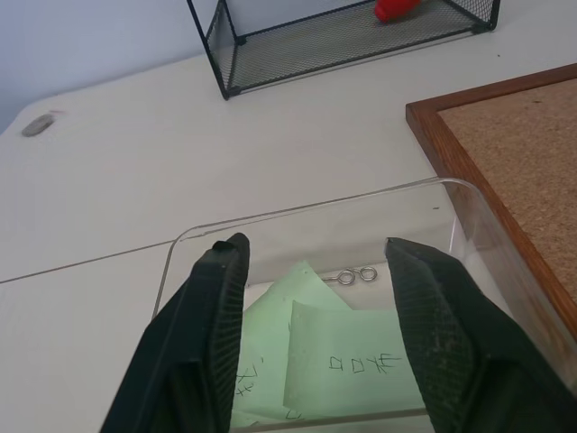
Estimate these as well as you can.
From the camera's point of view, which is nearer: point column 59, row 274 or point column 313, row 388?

Point column 313, row 388.

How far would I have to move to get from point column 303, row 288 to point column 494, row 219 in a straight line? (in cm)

Approx. 10.9 cm.

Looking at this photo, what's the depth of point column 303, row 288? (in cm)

Approx. 19.2 cm.

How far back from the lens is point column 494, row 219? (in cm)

Approx. 18.9 cm.

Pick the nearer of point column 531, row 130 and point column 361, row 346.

Point column 361, row 346.

